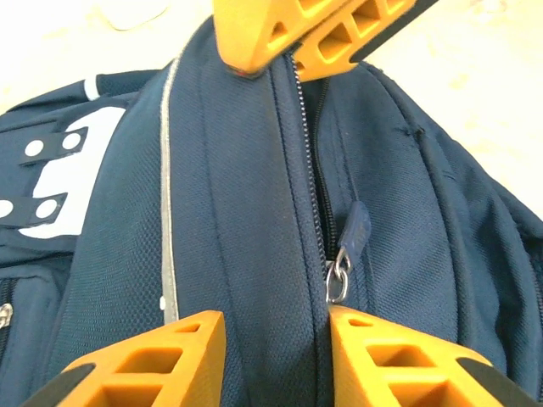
<question>What's the range from the camera to the point at x=204, y=322? In centimeters, please.</question>
<answer>Its depth is about 8.1cm.</answer>
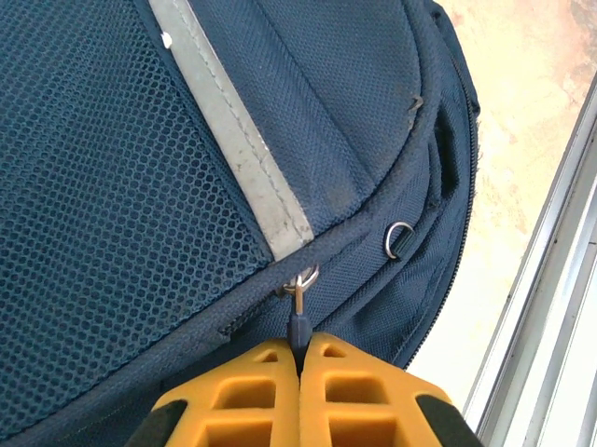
<question>What's the range from the camera to the point at x=100, y=401? In centimeters, please.</question>
<answer>Its depth is about 7.1cm.</answer>
